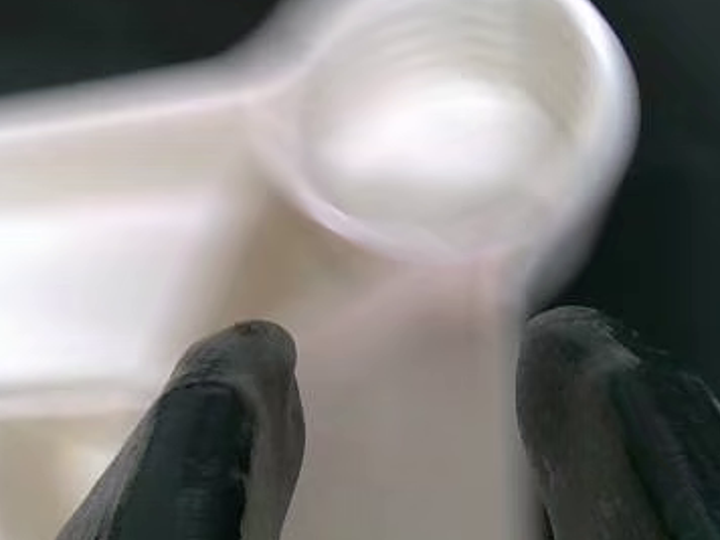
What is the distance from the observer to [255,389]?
2.98 inches

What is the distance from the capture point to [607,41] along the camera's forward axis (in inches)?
6.43

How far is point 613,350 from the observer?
8.1 cm

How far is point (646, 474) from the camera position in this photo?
0.066m

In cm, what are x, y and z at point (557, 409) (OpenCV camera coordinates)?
(2.1, 1.5, 8.7)

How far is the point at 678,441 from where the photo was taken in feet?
0.218

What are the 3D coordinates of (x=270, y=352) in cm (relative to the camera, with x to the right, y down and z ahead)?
(-1.0, 0.9, 8.8)

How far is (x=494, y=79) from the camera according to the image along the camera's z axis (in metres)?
0.180

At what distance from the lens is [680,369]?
77mm

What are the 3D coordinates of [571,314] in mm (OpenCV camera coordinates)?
(25, 5, 99)

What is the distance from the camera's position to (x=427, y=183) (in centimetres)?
17.5

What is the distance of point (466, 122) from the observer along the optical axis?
179mm
